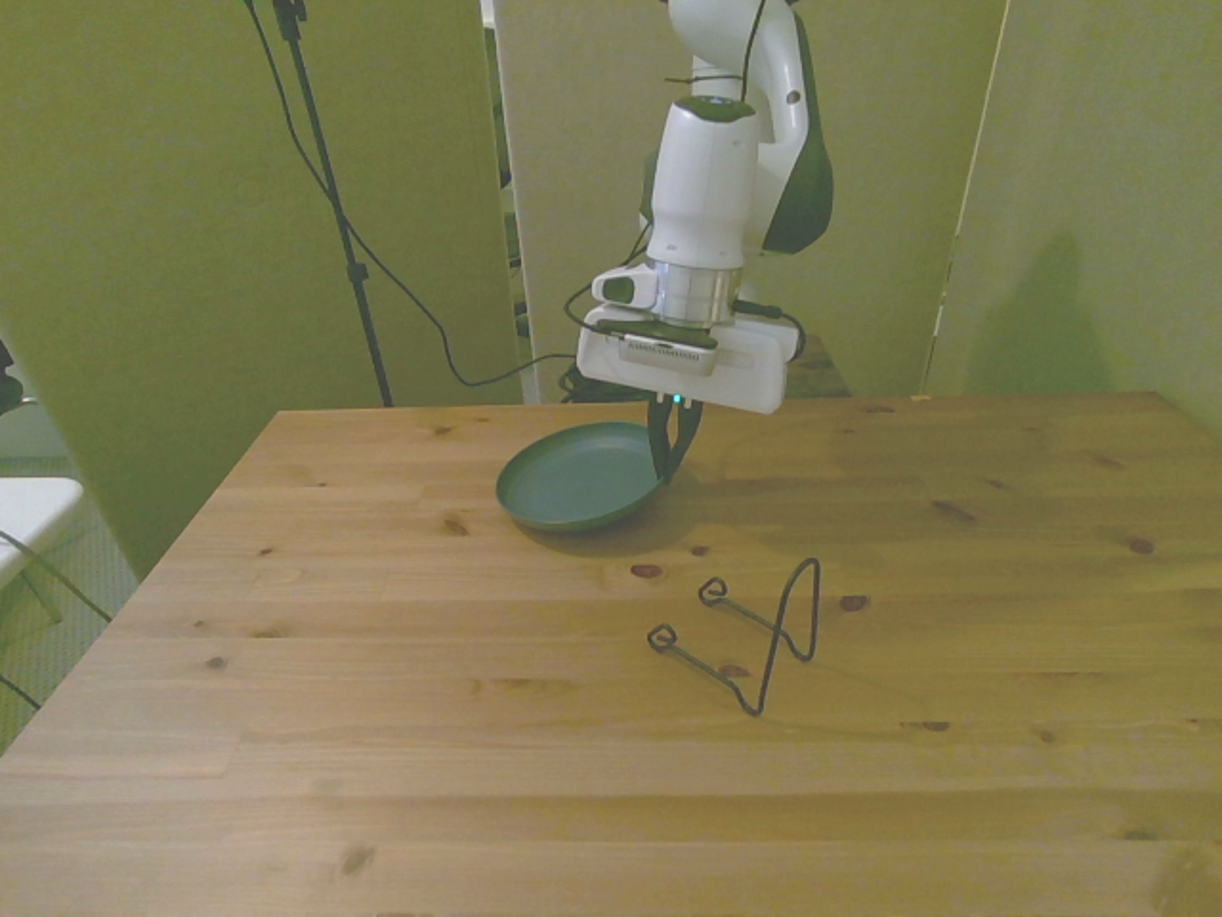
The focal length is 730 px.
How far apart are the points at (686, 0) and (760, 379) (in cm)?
39.9
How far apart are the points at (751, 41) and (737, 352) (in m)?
0.33
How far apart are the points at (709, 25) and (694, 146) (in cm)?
24.4
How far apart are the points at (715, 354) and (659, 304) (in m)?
0.07
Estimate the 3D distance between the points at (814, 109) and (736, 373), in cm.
27.1
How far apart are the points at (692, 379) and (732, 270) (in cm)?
10.5
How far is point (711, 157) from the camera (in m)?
0.58
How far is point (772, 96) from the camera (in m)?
0.74
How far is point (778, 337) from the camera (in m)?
0.64
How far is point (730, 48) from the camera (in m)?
0.75
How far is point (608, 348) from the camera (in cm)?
69.8
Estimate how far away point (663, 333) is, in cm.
67.6
